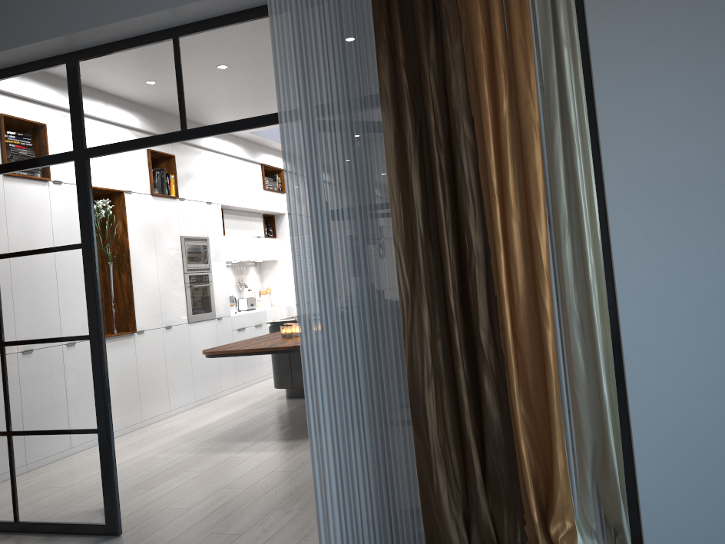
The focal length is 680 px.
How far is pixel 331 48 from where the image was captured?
304 centimetres

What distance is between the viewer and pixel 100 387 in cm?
378

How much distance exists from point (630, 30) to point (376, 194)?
1.22 metres

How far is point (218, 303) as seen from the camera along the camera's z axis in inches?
333

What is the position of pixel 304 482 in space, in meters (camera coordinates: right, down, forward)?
(-0.38, 1.36, 4.44)

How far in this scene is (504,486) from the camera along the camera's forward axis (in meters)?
2.76

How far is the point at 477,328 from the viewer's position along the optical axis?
9.11ft

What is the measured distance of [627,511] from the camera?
265 centimetres

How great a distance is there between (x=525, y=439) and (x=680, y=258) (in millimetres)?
927

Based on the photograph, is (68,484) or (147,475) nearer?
(68,484)

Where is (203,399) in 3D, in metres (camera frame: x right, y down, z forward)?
(-1.85, 1.48, 7.95)

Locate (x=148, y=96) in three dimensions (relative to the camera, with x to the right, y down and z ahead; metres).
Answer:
(-1.16, -0.95, 3.66)

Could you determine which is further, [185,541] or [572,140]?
[185,541]

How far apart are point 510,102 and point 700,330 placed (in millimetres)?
1162

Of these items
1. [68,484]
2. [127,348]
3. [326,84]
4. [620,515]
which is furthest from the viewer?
[127,348]

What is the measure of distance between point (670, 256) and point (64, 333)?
124 inches

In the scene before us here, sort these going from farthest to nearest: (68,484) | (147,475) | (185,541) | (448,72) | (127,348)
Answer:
(127,348) → (147,475) → (68,484) → (185,541) → (448,72)

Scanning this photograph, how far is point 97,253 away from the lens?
3776 mm

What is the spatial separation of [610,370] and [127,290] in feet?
17.6

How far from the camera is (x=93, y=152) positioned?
376 centimetres

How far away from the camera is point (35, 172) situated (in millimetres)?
3907

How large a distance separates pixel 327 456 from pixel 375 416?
31 cm

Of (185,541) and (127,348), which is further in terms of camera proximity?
(127,348)
